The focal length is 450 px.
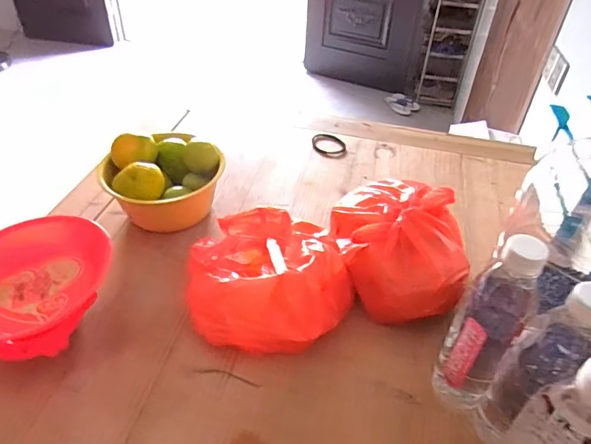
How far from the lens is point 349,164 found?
0.850 m

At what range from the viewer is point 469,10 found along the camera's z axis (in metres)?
2.555

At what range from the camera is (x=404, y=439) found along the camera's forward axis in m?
0.470

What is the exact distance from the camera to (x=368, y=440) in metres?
0.468

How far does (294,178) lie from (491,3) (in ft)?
7.257

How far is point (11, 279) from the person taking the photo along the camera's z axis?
1.866 ft

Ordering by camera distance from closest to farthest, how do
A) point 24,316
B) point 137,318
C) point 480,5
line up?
point 24,316 → point 137,318 → point 480,5

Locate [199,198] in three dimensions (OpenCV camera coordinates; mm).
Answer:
(-152, -37, 712)

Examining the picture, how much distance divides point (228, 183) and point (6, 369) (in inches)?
16.52

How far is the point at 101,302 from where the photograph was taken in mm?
586

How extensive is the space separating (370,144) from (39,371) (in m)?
0.682

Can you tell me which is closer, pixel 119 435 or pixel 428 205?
pixel 119 435

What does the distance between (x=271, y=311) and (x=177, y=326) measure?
138 millimetres

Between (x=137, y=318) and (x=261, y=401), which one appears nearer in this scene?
(x=261, y=401)

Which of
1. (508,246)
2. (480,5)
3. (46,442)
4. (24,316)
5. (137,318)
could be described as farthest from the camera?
(480,5)

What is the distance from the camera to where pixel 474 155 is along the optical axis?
89.9cm

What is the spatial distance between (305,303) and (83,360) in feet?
0.897

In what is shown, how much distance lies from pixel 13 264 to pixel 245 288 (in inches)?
12.23

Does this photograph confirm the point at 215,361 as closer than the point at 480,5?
Yes

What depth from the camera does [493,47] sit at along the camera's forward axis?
195.5 centimetres

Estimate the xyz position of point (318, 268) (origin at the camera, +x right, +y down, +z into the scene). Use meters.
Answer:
(0.028, 0.057, 0.545)

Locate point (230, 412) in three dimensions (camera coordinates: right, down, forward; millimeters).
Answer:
(-71, 207, 489)

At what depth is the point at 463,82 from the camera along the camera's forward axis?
2.683m
